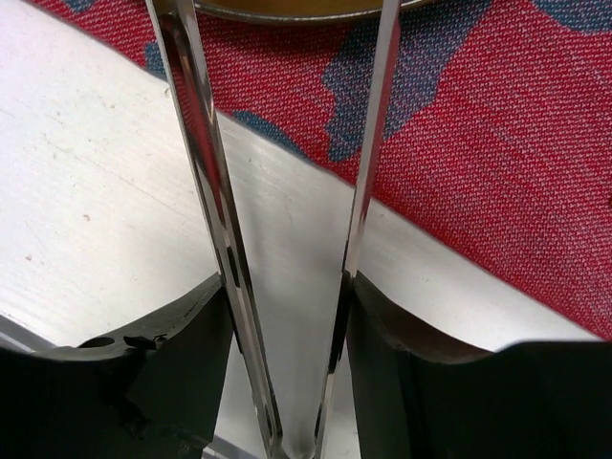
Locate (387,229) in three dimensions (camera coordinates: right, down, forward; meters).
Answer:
(0.031, -0.002, 0.144)

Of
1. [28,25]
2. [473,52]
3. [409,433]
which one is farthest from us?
[28,25]

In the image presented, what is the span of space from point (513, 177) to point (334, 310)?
0.08 m

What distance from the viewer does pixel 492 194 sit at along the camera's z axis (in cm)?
12.9

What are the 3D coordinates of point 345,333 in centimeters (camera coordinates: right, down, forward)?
(1.5, 3.8, 14.5)

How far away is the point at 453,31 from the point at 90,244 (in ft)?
0.54

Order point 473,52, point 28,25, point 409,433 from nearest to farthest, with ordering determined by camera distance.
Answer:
point 409,433 → point 473,52 → point 28,25

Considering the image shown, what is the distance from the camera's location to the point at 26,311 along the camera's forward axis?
177mm

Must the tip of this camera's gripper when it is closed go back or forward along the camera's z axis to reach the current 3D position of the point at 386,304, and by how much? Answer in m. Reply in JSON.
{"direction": "back", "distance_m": 0.045}

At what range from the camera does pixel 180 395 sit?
0.08m

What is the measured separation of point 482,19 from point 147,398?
13.5 centimetres

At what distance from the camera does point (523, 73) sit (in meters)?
0.12

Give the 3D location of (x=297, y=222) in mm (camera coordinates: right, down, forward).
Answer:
(-3, -5, 148)

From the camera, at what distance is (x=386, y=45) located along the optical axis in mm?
115

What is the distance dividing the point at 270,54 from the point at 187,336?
91 mm

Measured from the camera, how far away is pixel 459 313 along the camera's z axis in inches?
5.87

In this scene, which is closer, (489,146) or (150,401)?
(150,401)

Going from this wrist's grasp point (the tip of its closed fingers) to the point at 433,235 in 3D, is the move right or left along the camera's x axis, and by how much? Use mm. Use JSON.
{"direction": "right", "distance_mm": 54}

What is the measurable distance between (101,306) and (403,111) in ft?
0.50

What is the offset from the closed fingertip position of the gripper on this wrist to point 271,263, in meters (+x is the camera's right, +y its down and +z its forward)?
(-0.008, -0.005, 0.005)

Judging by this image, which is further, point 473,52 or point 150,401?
point 473,52

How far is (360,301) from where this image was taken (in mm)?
108

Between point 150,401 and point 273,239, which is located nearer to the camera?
point 150,401

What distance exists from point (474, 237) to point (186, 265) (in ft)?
0.38

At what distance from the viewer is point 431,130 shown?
12.4 centimetres

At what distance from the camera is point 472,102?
121 mm

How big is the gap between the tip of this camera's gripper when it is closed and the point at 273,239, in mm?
16
